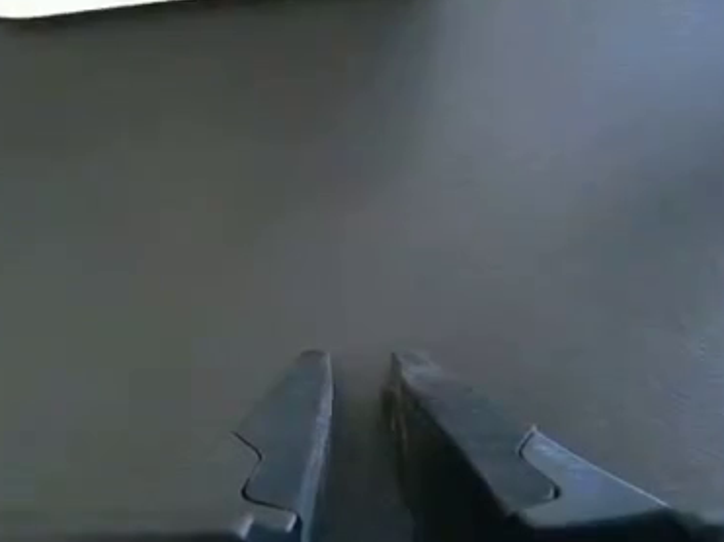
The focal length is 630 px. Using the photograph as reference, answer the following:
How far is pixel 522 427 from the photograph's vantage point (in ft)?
0.26

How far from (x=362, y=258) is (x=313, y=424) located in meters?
0.05

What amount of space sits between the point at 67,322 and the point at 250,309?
0.114ft

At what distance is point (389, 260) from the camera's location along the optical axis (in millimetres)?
125

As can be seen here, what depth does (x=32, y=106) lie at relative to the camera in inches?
5.40

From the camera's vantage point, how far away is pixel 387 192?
132 millimetres

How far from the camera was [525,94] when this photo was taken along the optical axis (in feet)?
0.47

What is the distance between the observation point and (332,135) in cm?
13.7

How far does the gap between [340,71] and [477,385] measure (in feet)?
0.25

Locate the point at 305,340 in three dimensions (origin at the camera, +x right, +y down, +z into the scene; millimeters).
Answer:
(-11, 13, 117)

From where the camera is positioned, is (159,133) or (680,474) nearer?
(680,474)

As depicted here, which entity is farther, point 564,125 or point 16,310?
point 564,125

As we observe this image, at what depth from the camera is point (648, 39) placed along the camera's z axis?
5.91 inches

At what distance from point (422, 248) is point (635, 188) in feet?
0.15

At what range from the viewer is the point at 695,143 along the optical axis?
137 millimetres

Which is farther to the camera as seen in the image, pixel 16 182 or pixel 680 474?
pixel 16 182

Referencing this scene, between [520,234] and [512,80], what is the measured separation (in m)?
0.04

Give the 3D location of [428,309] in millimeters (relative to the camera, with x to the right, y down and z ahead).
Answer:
(12, 7, 120)

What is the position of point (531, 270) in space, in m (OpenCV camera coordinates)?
(0.032, 0.000, 0.124)

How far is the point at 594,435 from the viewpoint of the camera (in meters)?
0.11

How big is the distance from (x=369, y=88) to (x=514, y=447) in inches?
3.68
